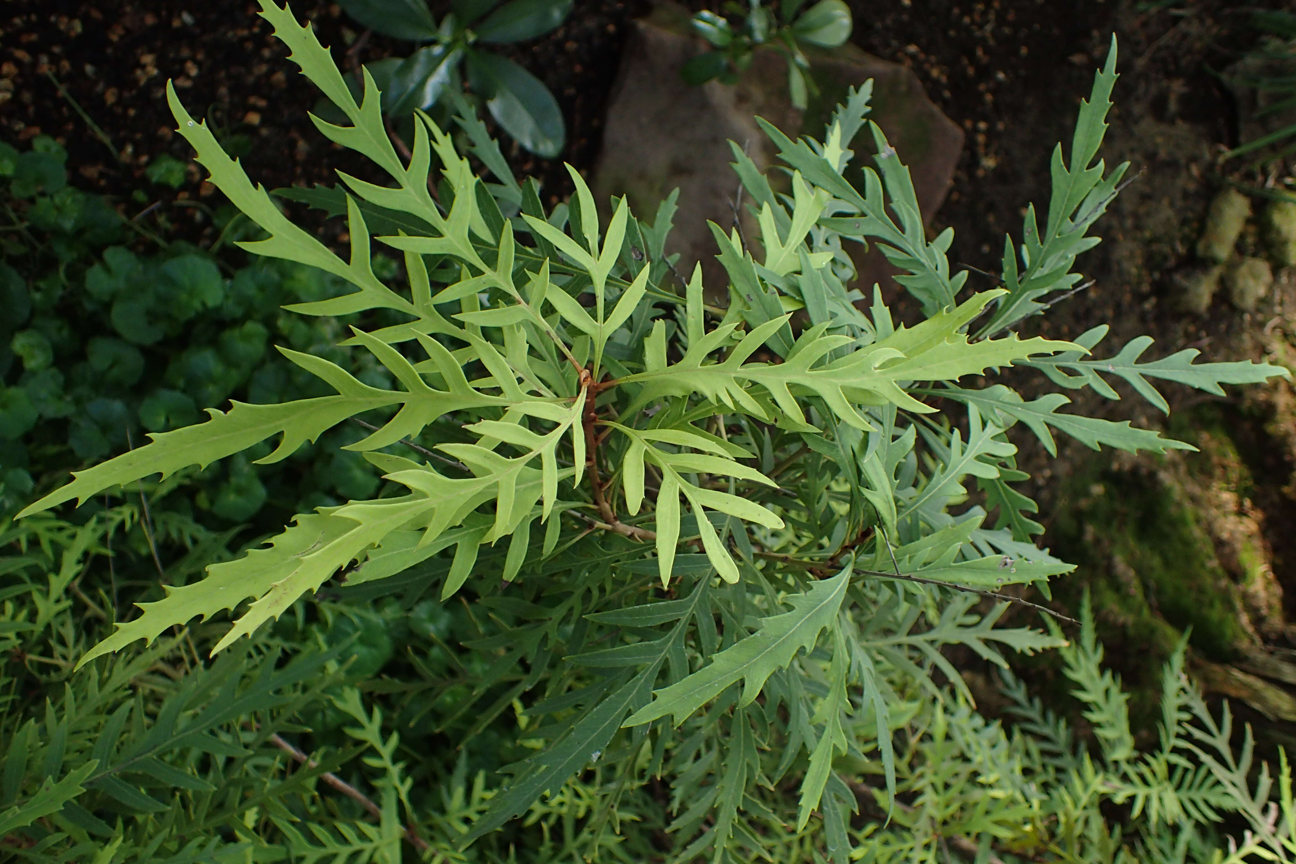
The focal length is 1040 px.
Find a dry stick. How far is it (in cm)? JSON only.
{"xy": [346, 789], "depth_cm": 65.2}
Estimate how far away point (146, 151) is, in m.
0.830
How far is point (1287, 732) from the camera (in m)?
0.968
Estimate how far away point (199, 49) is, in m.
0.833
